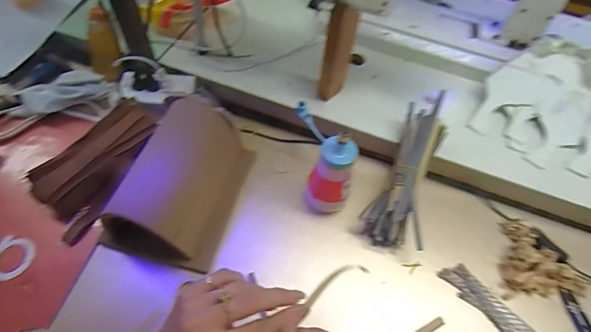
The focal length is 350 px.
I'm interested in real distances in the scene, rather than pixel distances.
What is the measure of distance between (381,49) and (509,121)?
266 mm

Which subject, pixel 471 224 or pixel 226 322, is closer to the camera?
pixel 226 322

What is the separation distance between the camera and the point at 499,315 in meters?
0.455

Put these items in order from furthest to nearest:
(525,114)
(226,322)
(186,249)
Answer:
1. (525,114)
2. (186,249)
3. (226,322)

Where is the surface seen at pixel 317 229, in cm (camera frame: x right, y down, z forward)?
(3.3, 9.6, 52.5)

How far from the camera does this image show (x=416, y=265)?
0.494 meters

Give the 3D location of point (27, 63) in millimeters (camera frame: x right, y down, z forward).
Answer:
(-481, -184, 622)

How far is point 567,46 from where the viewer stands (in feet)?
2.076

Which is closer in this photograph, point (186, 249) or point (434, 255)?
point (186, 249)

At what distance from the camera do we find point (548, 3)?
2.098 feet

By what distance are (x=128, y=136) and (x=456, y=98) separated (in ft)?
1.825

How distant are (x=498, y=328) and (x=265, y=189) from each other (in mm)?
372

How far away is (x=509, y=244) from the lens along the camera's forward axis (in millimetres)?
524

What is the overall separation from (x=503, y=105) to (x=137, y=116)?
0.616 meters

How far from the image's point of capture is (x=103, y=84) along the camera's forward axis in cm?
59.3

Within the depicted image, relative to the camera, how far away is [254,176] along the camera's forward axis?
550mm

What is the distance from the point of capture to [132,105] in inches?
21.18

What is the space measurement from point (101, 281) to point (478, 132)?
0.620 metres

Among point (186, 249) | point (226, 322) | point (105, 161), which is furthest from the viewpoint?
point (105, 161)

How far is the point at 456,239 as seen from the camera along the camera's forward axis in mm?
531

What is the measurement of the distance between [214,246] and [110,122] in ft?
0.818

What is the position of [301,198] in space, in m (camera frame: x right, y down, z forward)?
(0.010, 0.051, 0.547)

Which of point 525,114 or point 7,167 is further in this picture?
point 525,114
